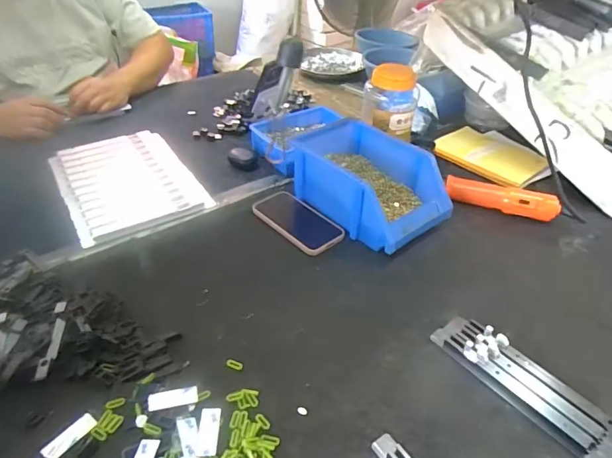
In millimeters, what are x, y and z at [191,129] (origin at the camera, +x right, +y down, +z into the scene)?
(-255, -221, 950)

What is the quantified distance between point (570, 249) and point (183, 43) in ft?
7.125

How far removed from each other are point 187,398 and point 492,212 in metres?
0.560

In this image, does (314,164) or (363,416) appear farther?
(314,164)

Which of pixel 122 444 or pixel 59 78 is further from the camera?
pixel 59 78

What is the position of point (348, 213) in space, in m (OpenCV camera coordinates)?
(0.068, -0.025, 0.681)

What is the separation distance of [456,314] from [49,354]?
0.490 meters

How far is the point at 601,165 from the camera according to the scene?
723mm

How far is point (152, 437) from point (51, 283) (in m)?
0.285

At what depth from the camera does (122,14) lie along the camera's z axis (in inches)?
43.14

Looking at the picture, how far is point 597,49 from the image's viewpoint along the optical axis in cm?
88.5

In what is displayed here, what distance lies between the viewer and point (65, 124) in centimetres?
92.1

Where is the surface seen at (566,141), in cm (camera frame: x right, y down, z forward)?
(45.3, -15.3, 74.6)

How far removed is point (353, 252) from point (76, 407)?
1.345 feet

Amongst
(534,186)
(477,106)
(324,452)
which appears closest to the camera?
(324,452)

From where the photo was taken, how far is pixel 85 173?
81.2cm

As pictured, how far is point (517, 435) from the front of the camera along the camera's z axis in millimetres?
448

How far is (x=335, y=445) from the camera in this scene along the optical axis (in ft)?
1.425

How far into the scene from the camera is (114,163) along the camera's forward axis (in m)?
0.842

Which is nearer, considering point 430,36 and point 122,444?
point 122,444

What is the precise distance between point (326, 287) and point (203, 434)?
251 mm

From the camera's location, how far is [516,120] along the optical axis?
2.685 feet

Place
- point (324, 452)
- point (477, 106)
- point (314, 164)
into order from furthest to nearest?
point (477, 106) > point (314, 164) > point (324, 452)
